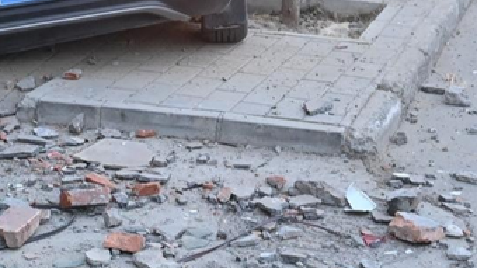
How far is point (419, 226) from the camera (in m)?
4.523
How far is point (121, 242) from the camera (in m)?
4.363
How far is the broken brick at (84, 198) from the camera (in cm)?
473.8
